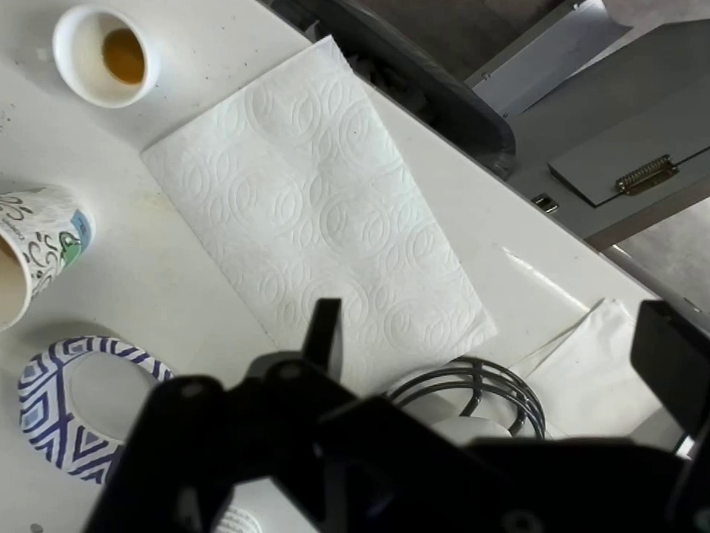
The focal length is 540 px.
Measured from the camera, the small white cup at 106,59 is 15.8 inches away.
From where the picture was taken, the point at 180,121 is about 16.6 inches away.
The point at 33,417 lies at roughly 19.0 inches from the camera.
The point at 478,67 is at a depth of 47.4 inches.
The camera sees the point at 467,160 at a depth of 16.6 inches.
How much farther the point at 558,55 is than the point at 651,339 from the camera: 37.4 inches.
